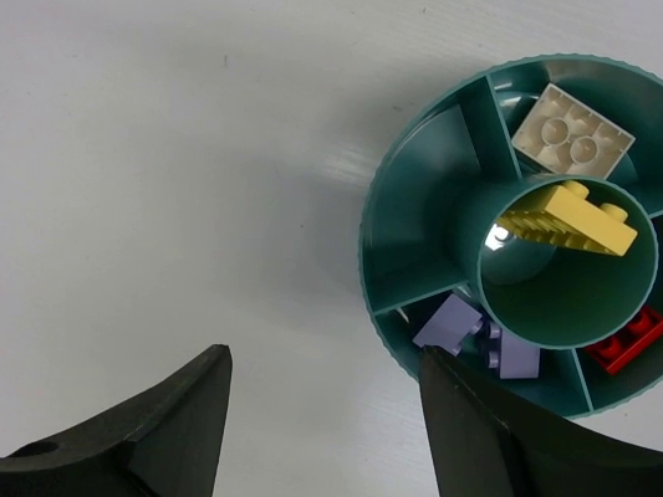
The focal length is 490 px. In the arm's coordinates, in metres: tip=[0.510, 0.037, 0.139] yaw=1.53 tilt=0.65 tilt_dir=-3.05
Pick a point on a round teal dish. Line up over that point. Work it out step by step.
Round teal dish: at (452, 173)
Where the gripper would land: (350, 268)
Gap right in the picture ≈ 0.056 m
Gap up in the picture ≈ 0.055 m
Picture right, in the arm's axes = (cos(yaw), sin(yaw)) = (cos(1.53), sin(1.53)) = (0.041, 0.999)
Picture up, in the arm's axes = (-sin(yaw), cos(yaw)) = (-0.999, 0.041)
Move = gap right × picture right + gap up × picture up = 0.056 × (0.041, 0.999) + 0.055 × (-0.999, 0.041) = (-0.053, 0.058) m
New position = tip + move = (0.510, 0.037) + (-0.053, 0.058) = (0.457, 0.095) m
Length of the move = √((-0.053)² + 0.058²) = 0.079 m
Lined up to begin with (within 0.02 m)? 0.079 ≥ 0.02, so no
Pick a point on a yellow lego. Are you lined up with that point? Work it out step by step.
Yellow lego: at (554, 215)
Where the gripper would land: (350, 268)
Gap right in the picture ≈ 0.075 m
Gap up in the picture ≈ 0.040 m
Picture right, in the arm's axes = (cos(yaw), sin(yaw)) = (cos(1.53), sin(1.53)) = (0.041, 0.999)
Picture up, in the arm's axes = (-sin(yaw), cos(yaw)) = (-0.999, 0.041)
Move = gap right × picture right + gap up × picture up = 0.075 × (0.041, 0.999) + 0.040 × (-0.999, 0.041) = (-0.037, 0.077) m
New position = tip + move = (0.510, 0.037) + (-0.037, 0.077) = (0.473, 0.114) m
Length of the move = √((-0.037)² + 0.077²) = 0.085 m
Lined up (within 0.02 m)? 0.085 ≥ 0.02, so no
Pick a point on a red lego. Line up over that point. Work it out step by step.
Red lego: at (615, 352)
Where the gripper would land: (350, 268)
Gap right in the picture ≈ 0.120 m
Gap up in the picture ≈ -0.022 m
Picture right, in the arm's axes = (cos(yaw), sin(yaw)) = (cos(1.53), sin(1.53)) = (0.041, 0.999)
Picture up, in the arm's axes = (-sin(yaw), cos(yaw)) = (-0.999, 0.041)
Move = gap right × picture right + gap up × picture up = 0.120 × (0.041, 0.999) + (-0.022) × (-0.999, 0.041) = (0.027, 0.119) m
New position = tip + move = (0.510, 0.037) + (0.027, 0.119) = (0.537, 0.156) m
Length of the move = √(0.027² + 0.119²) = 0.122 m
Lined up to begin with (within 0.02 m)? 0.122 ≥ 0.02, so no
